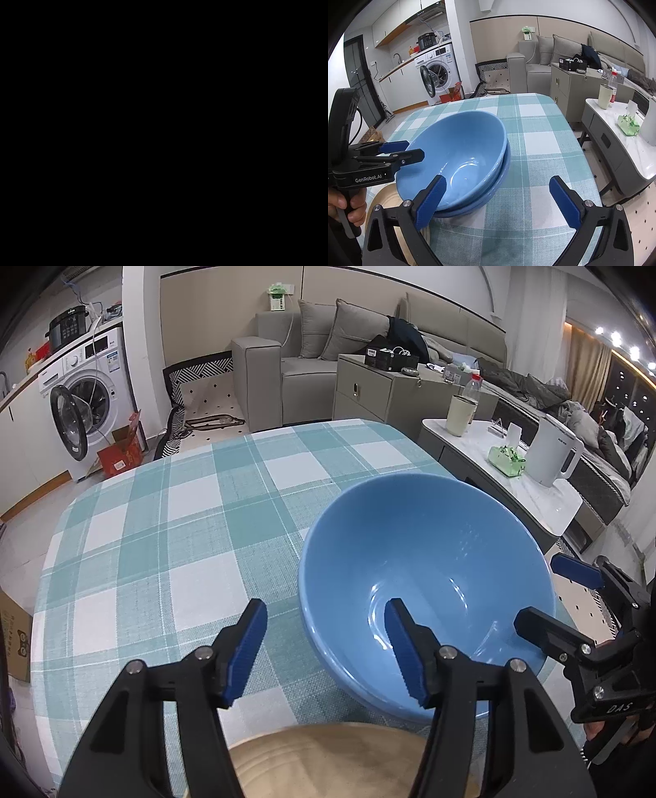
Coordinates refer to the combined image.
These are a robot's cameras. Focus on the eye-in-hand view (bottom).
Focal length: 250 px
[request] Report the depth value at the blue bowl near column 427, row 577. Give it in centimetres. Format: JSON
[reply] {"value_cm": 20}
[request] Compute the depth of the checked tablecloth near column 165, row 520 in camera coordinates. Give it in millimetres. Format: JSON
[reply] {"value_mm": 270}
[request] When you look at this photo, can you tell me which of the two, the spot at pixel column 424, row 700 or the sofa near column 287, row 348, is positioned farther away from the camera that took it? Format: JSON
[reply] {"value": "sofa near column 287, row 348"}
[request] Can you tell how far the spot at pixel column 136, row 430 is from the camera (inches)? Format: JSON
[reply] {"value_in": 40}
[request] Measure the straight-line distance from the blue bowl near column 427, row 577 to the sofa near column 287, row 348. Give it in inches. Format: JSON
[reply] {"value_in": 73}
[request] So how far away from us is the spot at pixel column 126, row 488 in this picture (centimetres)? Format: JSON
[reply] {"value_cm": 31}
